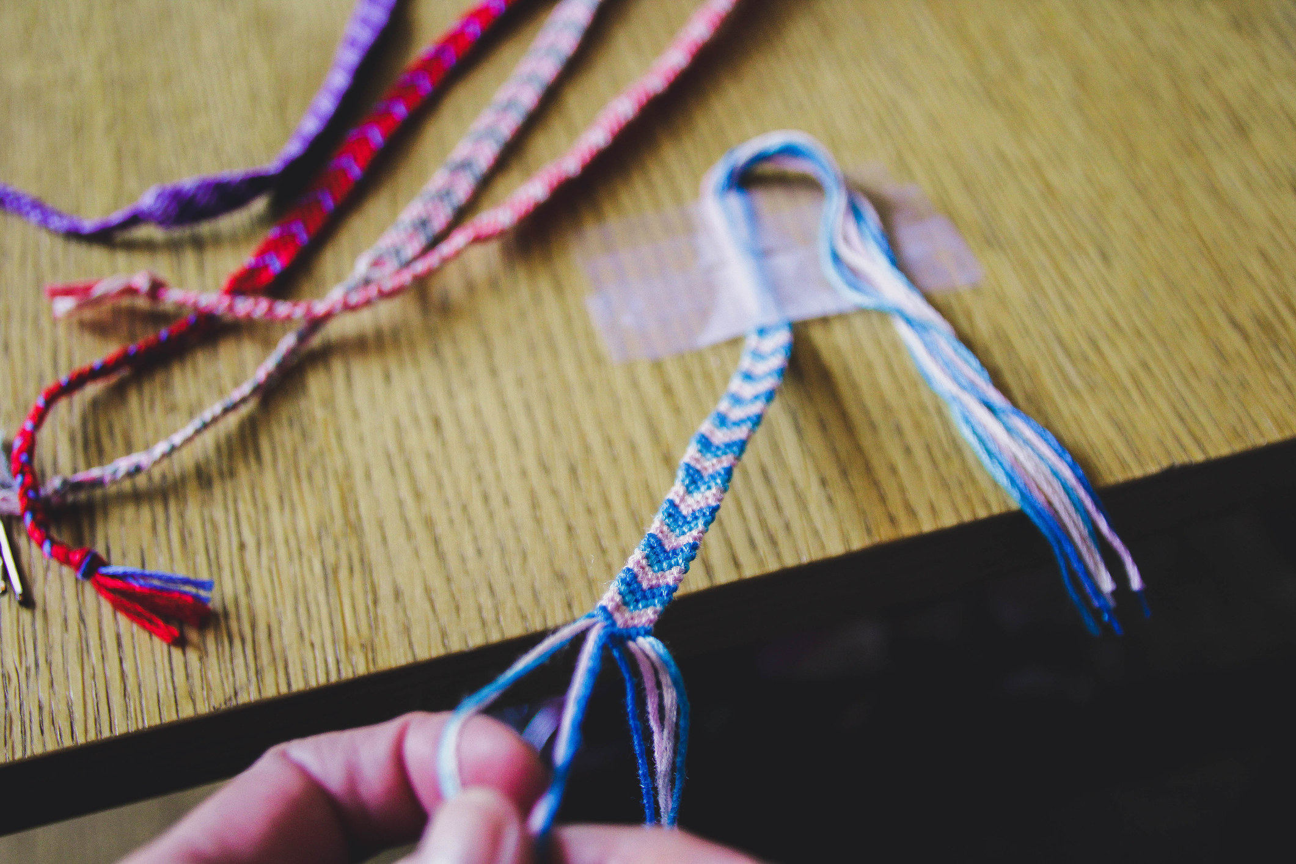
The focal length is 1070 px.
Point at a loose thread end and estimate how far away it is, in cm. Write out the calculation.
Location: (151, 596)
Endpoints: (78, 570), (209, 617)
Span in pixels = sqrt((209 - 78)**2 + (617 - 570)**2) = 139 px
Real span ~ 2.3 cm
Distance from the camera = focal length * real span / span in pixels = 1070 * 2.3 / 139 = 17.7 cm
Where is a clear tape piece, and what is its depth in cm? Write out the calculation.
Location: (702, 285)
Endpoints: (586, 297), (955, 231)
Span in pixels = sqrt((955 - 586)**2 + (297 - 231)**2) = 375 px
Real span ~ 7.4 cm
Distance from the camera = focal length * real span / span in pixels = 1070 * 7.4 / 375 = 21.1 cm
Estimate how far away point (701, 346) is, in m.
0.20
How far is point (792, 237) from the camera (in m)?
0.22
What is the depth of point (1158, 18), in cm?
24.1
